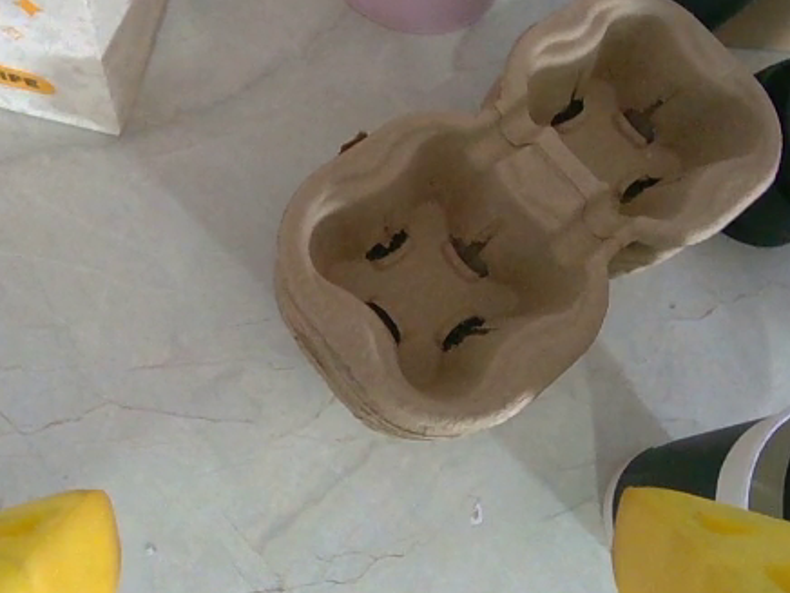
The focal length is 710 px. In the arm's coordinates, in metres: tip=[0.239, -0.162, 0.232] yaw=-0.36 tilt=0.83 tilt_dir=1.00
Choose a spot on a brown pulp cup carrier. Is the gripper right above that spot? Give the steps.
Brown pulp cup carrier: at (515, 204)
Going straight down, the gripper lands at: (247, 523)
Error right in the picture ≈ 0.088 m
Error up in the picture ≈ 0.111 m
Picture right, in the arm's axes = (cos(yaw), sin(yaw)) = (cos(-0.36), sin(-0.36)) = (0.936, -0.352)
Picture up, in the arm's axes = (-sin(yaw), cos(yaw)) = (0.352, 0.936)
Move = error right × picture right + error up × picture up = 0.088 × (0.936, -0.352) + 0.111 × (0.352, 0.936) = (0.121, 0.073) m
Goal = tip + move = (0.239, -0.162) + (0.121, 0.073) = (0.360, -0.089) m
Distance to move = √(0.121² + 0.073²) = 0.141 m
Lined up (within 0.02 m)? 0.141 ≥ 0.02, so no
